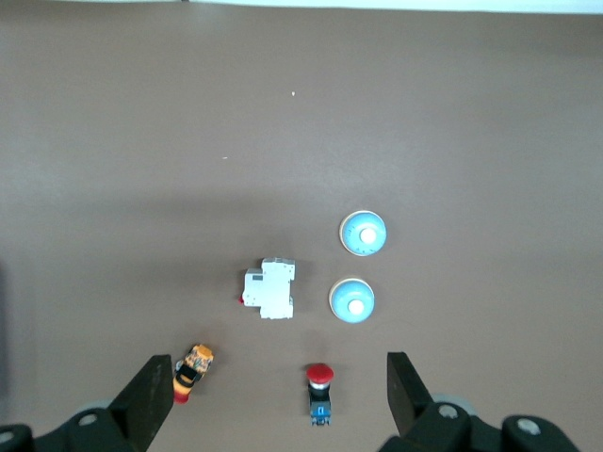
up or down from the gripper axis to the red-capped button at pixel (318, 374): down
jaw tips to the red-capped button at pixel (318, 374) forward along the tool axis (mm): 332
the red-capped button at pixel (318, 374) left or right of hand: right
